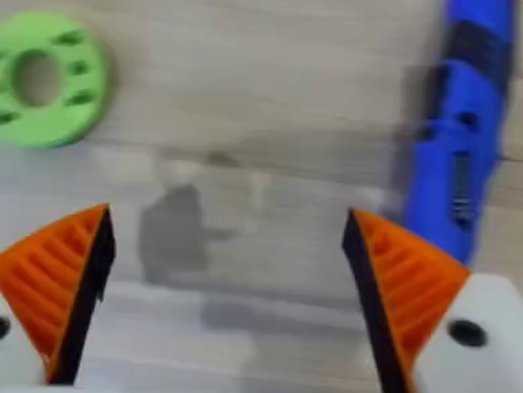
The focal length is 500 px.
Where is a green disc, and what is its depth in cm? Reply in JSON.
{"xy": [38, 33], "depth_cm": 33.2}
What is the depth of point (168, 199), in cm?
35.3
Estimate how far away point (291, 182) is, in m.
0.354
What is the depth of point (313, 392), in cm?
35.6
